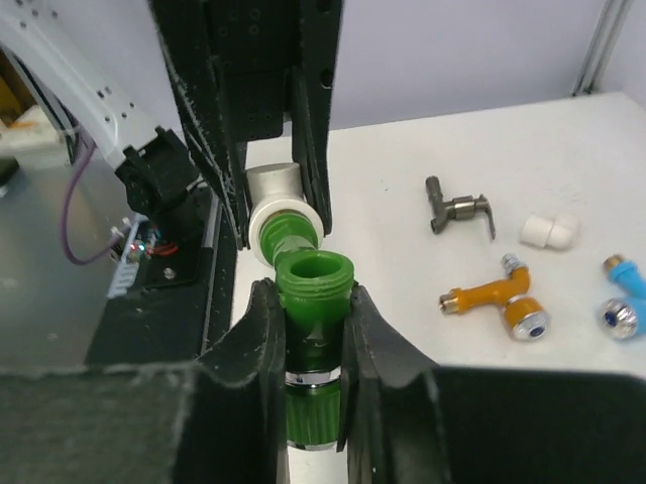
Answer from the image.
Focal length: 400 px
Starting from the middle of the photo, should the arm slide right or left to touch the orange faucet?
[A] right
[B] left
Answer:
A
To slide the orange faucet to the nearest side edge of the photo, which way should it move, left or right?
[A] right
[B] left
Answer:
A
